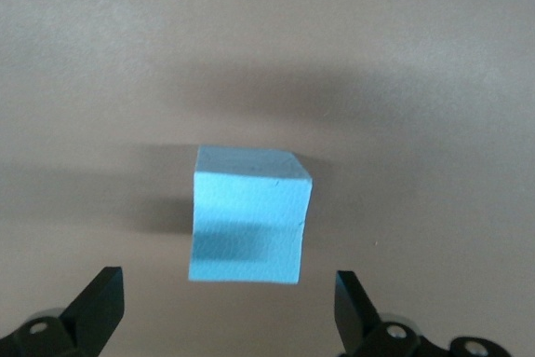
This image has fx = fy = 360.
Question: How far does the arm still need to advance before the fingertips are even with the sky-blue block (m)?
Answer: about 0.018 m

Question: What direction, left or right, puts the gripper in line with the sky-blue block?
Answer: right

